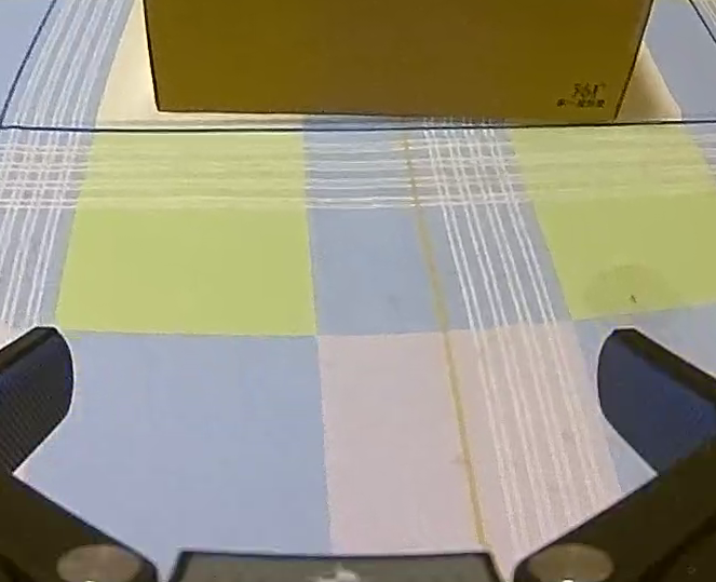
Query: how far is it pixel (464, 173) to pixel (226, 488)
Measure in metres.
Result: 0.261 m.
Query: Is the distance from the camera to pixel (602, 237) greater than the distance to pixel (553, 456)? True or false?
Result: True.
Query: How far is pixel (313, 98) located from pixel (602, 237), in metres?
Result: 0.211 m.
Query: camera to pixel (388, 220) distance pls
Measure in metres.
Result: 0.490 m.
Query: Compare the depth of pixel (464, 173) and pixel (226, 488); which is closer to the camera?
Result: Pixel (226, 488).
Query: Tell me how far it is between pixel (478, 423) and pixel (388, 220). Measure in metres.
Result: 0.146 m.
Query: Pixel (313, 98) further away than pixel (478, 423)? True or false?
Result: True.
